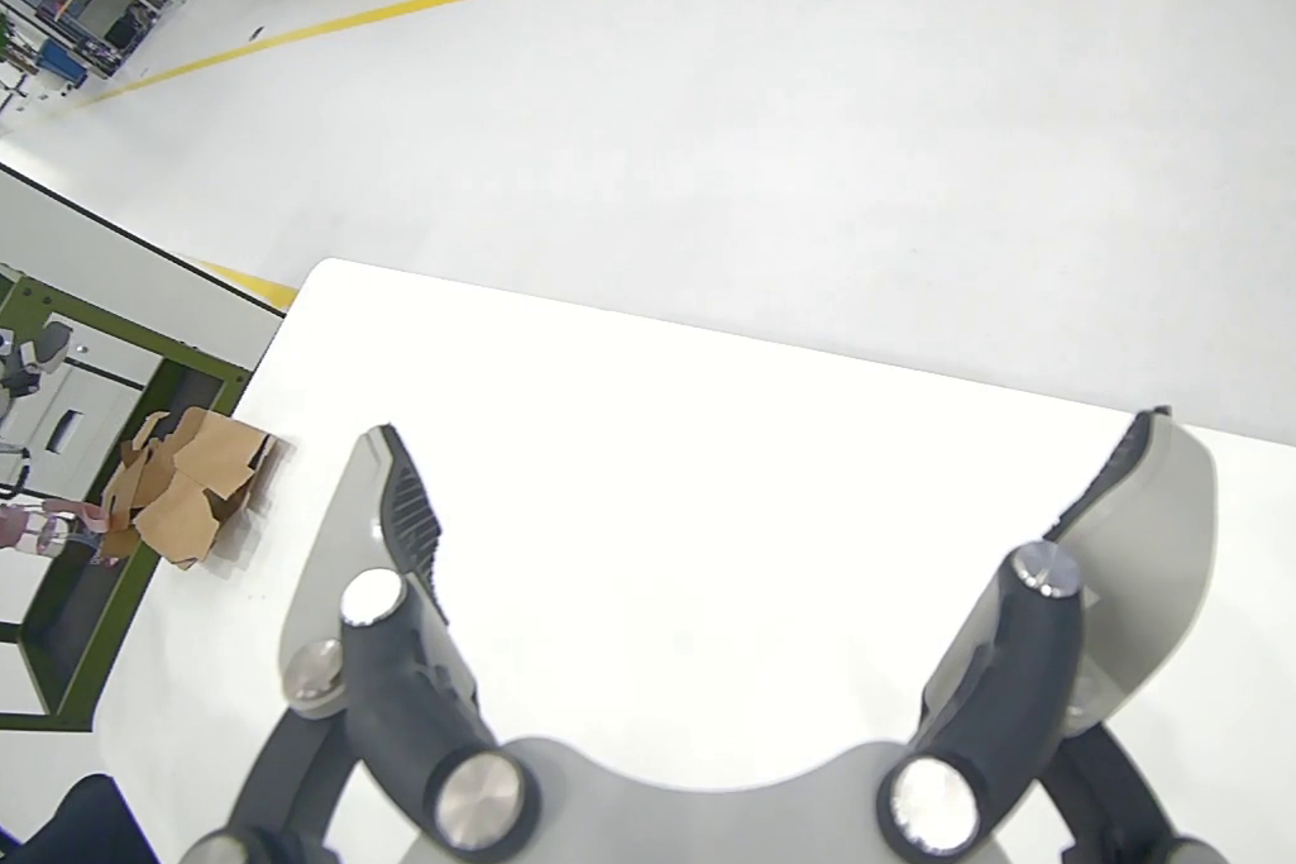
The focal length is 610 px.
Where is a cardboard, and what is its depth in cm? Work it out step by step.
Position in the image: (178, 483)
Endpoints: (154, 549), (210, 412)
Apparent size = sqrt((210 - 154)**2 + (549 - 412)**2) = 148 px
True size ~ 15.3 cm
Distance from the camera = focal length * true size / apparent size = 610 * 15.3 / 148 = 63.1 cm
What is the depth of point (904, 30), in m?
1.330
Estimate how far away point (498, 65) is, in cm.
203.0
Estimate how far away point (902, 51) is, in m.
1.309
